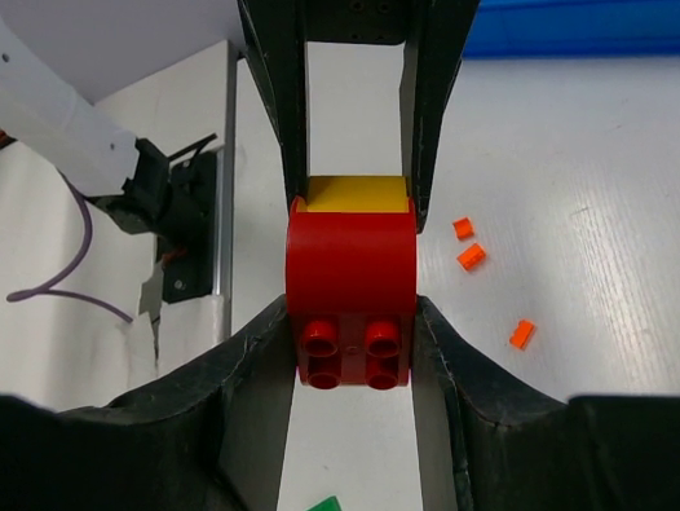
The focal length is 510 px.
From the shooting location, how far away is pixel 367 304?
4.85 inches

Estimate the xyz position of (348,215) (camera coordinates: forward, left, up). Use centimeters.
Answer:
(12.8, -0.2, 1.0)

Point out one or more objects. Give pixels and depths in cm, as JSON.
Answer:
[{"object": "red brick", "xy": [349, 272], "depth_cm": 12.2}]

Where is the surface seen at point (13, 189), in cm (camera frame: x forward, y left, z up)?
(90.0, 56.1, 11.4)

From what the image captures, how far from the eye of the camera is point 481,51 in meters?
0.529

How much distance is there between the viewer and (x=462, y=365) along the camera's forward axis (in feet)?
0.299

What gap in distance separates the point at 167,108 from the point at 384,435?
0.574 meters

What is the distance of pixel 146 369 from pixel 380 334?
1.839 ft

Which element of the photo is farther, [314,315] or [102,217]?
[102,217]

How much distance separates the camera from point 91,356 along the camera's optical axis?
0.679 metres

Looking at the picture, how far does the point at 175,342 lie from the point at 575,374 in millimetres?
431

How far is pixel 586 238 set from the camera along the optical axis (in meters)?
0.425

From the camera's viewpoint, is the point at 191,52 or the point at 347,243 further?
the point at 191,52

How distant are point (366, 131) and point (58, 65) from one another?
20.88 inches

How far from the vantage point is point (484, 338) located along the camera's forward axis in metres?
0.439

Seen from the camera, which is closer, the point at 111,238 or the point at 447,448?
the point at 447,448

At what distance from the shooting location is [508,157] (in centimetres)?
48.6

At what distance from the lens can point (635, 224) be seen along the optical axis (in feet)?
1.345
